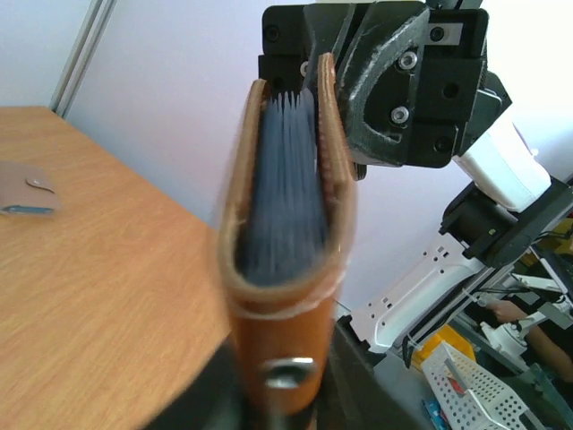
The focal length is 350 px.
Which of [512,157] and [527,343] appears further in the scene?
[527,343]

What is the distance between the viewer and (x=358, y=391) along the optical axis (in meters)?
0.057

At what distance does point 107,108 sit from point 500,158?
795 mm

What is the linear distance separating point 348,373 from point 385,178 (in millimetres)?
740

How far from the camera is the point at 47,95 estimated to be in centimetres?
77.4

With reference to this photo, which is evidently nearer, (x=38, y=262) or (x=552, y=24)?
(x=38, y=262)

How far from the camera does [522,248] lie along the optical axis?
42.4 centimetres

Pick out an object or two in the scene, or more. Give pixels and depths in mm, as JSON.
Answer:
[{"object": "credit cards", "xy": [286, 179], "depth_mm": 57}, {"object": "small metal snap", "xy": [285, 372], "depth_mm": 49}]

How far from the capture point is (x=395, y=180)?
764mm

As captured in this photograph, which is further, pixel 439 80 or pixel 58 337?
pixel 58 337

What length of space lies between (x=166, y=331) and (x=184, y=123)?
1.553 feet

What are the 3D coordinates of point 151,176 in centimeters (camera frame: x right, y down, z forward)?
(-31.6, -8.5, 83.8)

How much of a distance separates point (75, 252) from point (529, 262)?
0.876 metres

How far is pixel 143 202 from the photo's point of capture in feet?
2.365

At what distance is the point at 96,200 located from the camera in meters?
0.633

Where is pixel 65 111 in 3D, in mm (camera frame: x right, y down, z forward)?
(-515, -238, 820)

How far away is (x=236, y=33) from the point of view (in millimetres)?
717

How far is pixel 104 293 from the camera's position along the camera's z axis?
19.21 inches
